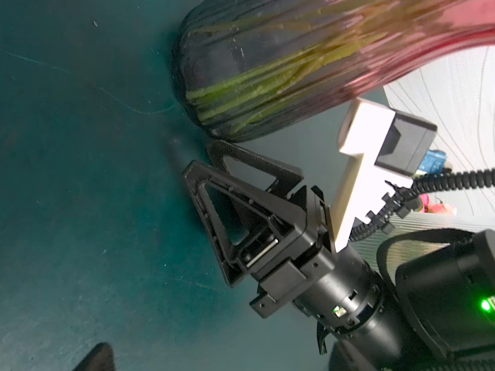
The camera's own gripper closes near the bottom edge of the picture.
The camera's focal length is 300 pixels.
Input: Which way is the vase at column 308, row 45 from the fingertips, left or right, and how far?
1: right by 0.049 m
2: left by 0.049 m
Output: 1
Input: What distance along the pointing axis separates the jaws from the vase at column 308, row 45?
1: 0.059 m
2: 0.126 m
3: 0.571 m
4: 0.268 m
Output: 2
